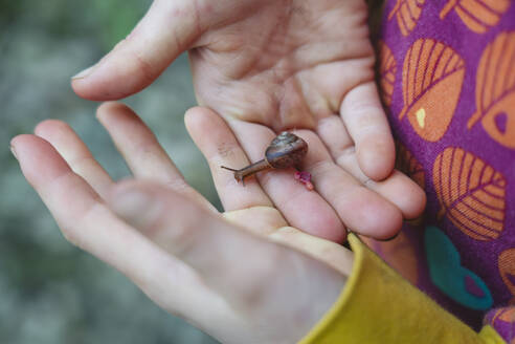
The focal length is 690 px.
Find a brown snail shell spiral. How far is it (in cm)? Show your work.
Position in the image: (276, 155)
Edge pixels: (234, 176), (305, 142)
Size in pixels = √((305 − 234)² + (176 − 142)²) = 79 px
Physical size ≈ 2.6 cm
Distance = focal length × physical size / size in pixels = 690 × 2.6 / 79 = 22.7 cm
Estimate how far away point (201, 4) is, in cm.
23.4
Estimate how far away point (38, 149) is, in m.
0.211
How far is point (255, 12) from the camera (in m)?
0.246
